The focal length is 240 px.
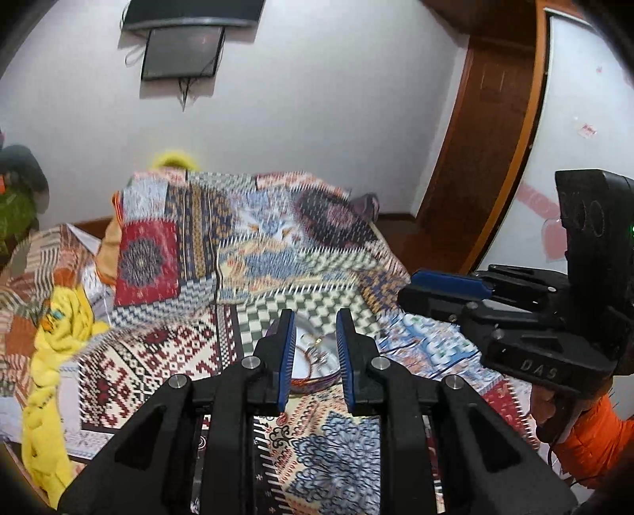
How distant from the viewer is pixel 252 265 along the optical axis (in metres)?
0.47

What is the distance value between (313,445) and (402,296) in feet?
0.57

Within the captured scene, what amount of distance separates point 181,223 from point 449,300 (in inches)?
22.20

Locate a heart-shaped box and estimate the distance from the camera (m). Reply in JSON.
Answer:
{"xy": [317, 382], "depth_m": 0.230}

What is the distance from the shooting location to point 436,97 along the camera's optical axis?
1.54 m

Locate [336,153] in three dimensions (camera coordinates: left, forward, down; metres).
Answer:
(-0.126, 1.539, -0.690)

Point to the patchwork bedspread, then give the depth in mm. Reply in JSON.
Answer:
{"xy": [166, 356], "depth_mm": 223}

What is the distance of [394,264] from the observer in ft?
2.22

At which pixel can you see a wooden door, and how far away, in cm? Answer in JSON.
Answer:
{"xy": [475, 158], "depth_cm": 149.0}

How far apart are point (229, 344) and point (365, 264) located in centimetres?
45.4

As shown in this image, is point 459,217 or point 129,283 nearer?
point 129,283

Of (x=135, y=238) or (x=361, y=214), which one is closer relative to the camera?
(x=135, y=238)

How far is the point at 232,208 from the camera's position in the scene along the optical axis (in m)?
0.61

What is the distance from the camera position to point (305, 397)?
23.6 cm

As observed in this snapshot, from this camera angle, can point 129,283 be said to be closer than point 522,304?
No

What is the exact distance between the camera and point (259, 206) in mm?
716

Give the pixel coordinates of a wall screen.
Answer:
(182, 52)

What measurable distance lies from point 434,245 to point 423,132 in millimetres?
986

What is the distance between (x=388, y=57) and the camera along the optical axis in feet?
3.92

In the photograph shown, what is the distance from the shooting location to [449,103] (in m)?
1.59

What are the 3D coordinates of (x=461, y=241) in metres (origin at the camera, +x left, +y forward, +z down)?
(-1.134, 1.685, -0.113)

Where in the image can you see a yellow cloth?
(59,344)
